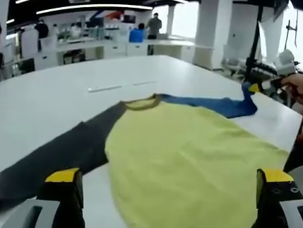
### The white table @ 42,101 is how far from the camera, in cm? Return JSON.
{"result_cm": 46}

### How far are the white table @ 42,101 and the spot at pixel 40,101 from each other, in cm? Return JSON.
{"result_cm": 1}

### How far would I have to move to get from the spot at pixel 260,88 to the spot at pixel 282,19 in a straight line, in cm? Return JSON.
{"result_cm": 440}

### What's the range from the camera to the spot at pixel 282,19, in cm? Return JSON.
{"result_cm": 221}

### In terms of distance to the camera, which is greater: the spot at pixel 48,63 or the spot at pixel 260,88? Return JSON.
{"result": "spot at pixel 48,63"}

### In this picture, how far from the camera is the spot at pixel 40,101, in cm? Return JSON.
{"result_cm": 45}

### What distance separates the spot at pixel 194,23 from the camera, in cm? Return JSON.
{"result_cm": 437}

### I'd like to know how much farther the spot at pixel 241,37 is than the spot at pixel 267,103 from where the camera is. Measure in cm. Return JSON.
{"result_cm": 290}

